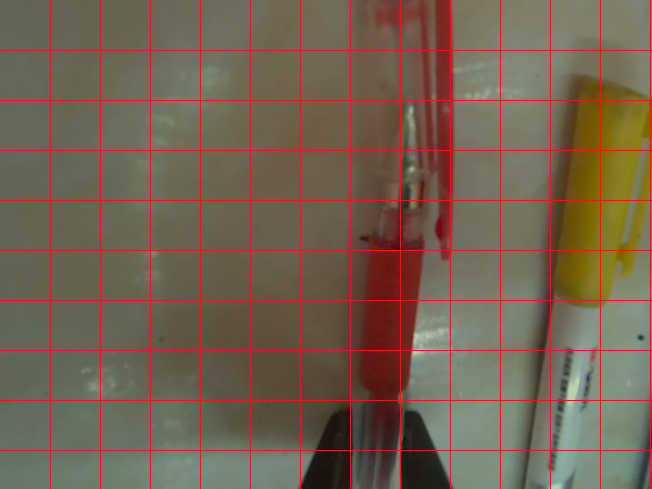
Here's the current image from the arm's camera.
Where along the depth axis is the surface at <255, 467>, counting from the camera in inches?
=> 4.1in
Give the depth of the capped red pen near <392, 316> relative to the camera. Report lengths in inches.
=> 3.4in
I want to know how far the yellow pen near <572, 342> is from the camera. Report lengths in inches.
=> 3.5in
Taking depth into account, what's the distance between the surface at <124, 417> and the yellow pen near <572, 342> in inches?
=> 3.7in
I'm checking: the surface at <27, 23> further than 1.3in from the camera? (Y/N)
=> Y
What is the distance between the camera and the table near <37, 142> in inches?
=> 2.9in
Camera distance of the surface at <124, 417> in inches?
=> 3.8in
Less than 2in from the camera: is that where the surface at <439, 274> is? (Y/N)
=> N
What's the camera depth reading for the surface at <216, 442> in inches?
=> 4.0in
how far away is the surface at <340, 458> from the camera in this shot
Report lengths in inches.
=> 3.3in
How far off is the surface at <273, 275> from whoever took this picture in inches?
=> 3.4in
